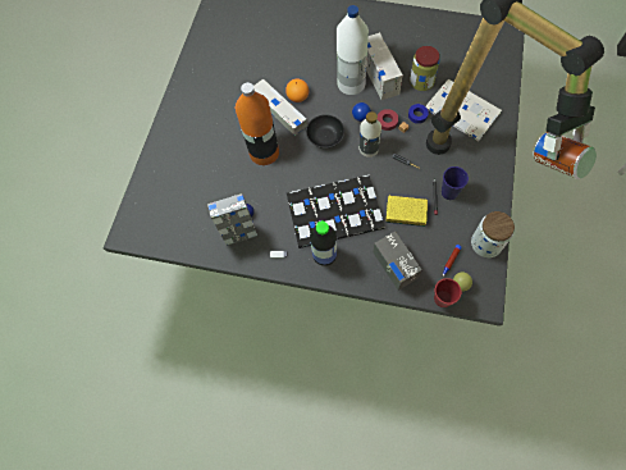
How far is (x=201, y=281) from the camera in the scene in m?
2.403

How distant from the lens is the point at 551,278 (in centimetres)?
232.2

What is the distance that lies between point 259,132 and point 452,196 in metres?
0.558

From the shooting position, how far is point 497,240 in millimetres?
1337

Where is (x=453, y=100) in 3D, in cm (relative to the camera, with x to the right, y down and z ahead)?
(35.4, -33.9, 134.0)

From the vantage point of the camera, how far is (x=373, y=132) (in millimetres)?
1472

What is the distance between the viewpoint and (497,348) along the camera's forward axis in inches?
87.67

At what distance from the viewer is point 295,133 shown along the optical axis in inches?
63.63

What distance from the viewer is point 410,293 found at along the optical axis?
1430mm

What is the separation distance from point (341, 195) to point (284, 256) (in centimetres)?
23.5

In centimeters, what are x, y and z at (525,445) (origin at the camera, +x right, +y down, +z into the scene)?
(81.7, 80.6, 209.0)

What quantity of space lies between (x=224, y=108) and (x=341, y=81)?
36.8 centimetres

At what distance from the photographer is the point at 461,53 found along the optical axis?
1.711m

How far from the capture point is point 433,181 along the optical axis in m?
1.547

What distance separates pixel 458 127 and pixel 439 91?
5.49 inches

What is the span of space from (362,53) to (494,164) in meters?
0.499

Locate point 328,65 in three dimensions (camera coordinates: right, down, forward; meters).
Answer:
(0.048, -0.541, 1.716)

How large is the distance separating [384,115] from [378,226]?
14.34 inches
